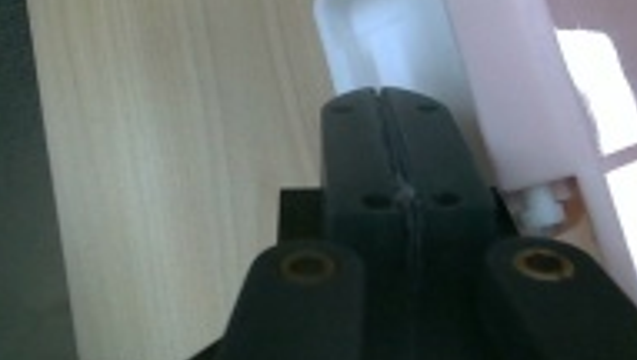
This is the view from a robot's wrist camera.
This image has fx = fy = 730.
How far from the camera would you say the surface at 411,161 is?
0.094 meters
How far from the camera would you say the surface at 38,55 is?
0.244 meters
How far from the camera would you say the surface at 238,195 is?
0.226 meters
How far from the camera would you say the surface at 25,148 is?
0.325 meters
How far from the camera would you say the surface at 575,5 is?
0.201 meters
